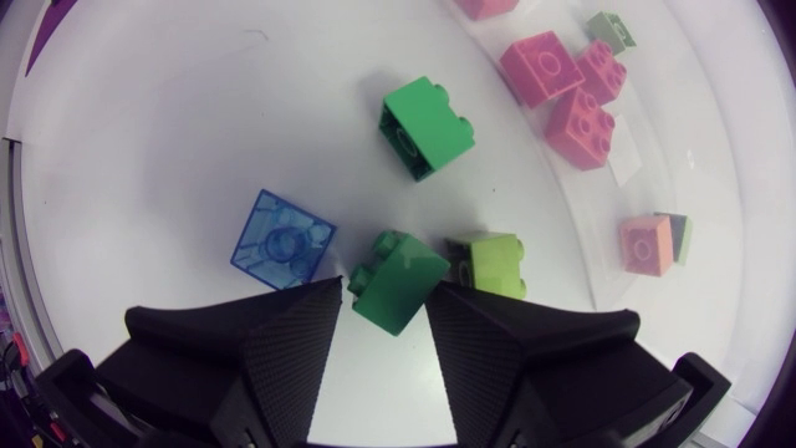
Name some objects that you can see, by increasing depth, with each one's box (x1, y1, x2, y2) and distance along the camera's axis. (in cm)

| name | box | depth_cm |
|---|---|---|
| lime green toy block | [379, 77, 474, 182] | 9.4 |
| lime green toy block | [447, 233, 526, 299] | 9.4 |
| blue transparent toy block | [230, 190, 336, 290] | 10.0 |
| lime green toy block | [348, 230, 450, 336] | 10.8 |
| pink toy block | [500, 31, 585, 108] | 10.8 |
| pink toy block | [545, 88, 616, 170] | 10.9 |
| pink toy block | [577, 40, 627, 105] | 11.4 |

